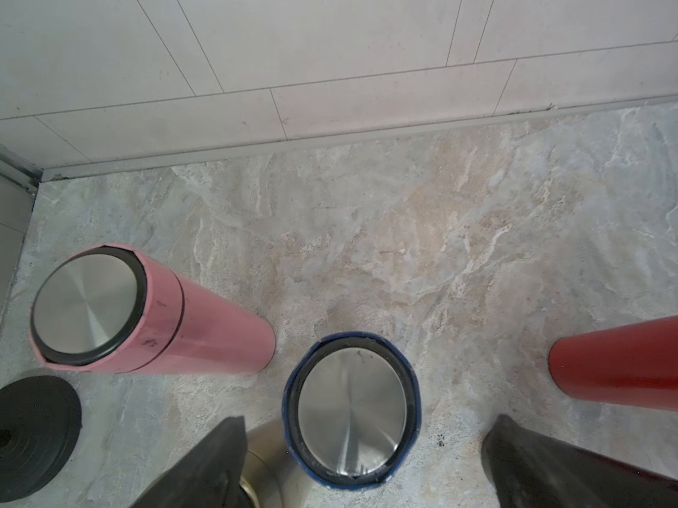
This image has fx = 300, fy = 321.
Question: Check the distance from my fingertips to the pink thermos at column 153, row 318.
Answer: approx. 0.131 m

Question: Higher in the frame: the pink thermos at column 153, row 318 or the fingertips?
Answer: the pink thermos at column 153, row 318

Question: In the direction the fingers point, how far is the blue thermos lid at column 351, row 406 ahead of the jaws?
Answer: approx. 0.029 m

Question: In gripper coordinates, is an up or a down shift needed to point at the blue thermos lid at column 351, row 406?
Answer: down

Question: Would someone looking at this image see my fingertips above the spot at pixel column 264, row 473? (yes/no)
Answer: yes

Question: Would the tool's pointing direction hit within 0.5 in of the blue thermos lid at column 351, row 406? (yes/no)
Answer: no

